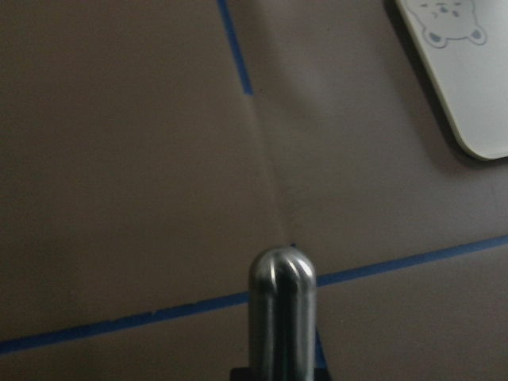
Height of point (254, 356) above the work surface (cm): 19.0
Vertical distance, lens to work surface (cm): 33.9
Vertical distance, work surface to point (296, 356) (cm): 19.6
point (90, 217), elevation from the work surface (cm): 0.0
